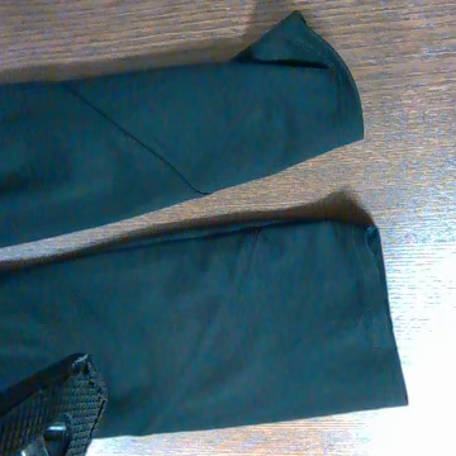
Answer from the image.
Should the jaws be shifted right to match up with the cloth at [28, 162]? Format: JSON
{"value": false}
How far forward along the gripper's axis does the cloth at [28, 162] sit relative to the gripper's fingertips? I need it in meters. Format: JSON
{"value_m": 0.155}
